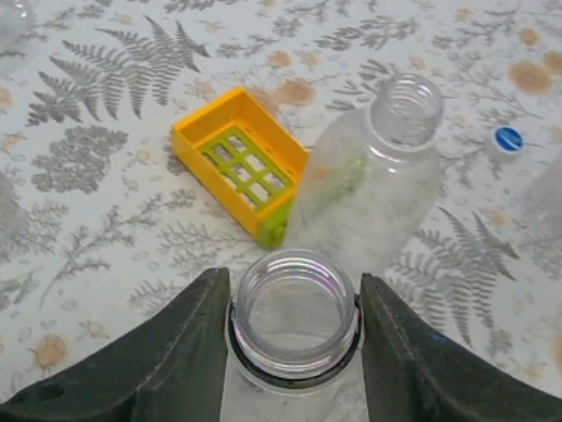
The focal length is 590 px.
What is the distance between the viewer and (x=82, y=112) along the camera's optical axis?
45.6 centimetres

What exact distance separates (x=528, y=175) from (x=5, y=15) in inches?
16.77

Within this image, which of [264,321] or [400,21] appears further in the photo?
[400,21]

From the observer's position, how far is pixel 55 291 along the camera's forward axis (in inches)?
15.13

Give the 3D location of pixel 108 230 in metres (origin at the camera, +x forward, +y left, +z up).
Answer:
(0.410, 0.120, -0.014)

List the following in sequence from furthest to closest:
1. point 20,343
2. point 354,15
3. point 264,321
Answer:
point 354,15
point 20,343
point 264,321

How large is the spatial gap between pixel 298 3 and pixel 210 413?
19.28 inches

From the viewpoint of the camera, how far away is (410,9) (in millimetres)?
558

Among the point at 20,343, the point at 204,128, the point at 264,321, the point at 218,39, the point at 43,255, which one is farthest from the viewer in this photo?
the point at 218,39

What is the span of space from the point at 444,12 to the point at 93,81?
334 mm

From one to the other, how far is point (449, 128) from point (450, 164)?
37 mm

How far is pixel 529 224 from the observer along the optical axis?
45.3 cm

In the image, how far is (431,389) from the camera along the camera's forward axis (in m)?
0.077

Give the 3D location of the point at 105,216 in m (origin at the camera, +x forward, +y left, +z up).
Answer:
(0.415, 0.123, -0.004)

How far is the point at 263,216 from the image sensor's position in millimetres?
416

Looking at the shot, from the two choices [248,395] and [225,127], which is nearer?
[248,395]

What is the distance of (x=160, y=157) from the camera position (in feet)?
1.455

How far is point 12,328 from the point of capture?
37.0cm

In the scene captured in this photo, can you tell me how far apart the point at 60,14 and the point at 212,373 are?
1.538 ft

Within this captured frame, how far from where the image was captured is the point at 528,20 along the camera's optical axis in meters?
0.573

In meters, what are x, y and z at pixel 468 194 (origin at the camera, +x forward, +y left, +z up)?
(0.460, -0.150, 0.013)

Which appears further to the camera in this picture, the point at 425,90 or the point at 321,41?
the point at 321,41

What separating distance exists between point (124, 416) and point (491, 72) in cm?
53.4
